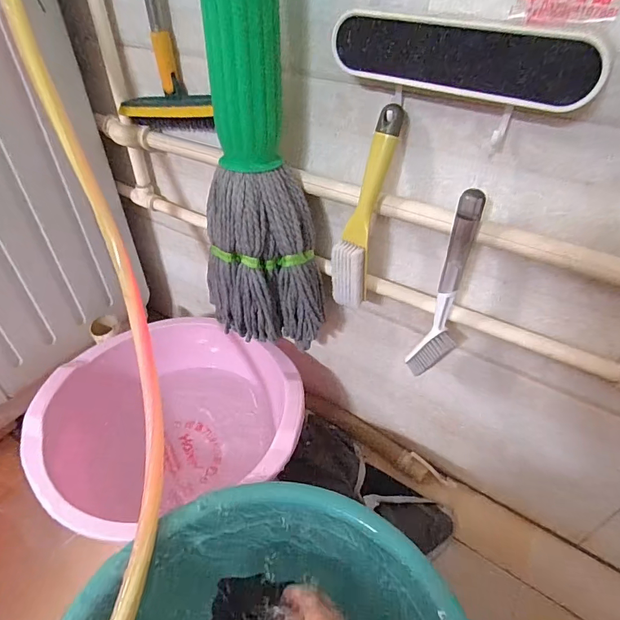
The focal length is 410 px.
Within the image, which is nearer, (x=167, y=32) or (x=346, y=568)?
(x=346, y=568)

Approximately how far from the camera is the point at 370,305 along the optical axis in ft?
2.007

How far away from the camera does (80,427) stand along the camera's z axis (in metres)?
0.664

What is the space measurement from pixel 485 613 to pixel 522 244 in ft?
1.816

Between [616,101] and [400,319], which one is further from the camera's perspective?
[400,319]

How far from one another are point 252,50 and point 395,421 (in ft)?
1.958

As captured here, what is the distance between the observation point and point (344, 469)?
0.707 meters

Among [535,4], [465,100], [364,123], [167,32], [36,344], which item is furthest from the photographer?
[36,344]

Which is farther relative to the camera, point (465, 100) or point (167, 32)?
point (167, 32)

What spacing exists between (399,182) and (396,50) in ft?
0.439

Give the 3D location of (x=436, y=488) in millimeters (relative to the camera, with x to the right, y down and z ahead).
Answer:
(221, 312, 710)

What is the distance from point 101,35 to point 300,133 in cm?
32.8

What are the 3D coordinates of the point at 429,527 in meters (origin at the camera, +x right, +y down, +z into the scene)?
(0.189, 0.346, 0.645)

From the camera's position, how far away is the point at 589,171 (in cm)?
36.1

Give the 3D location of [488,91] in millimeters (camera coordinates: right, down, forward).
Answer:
(155, -190, 354)

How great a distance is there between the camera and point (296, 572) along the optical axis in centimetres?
46.6

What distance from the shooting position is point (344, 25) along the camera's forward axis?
0.371 metres

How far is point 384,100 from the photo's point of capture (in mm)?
421

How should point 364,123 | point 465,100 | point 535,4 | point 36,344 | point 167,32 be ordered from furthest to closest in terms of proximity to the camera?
point 36,344 → point 167,32 → point 364,123 → point 465,100 → point 535,4

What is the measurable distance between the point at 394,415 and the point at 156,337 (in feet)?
1.523

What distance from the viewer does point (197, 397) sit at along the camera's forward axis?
787 mm

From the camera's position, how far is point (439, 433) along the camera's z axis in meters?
0.676

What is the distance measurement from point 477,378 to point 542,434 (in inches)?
5.08
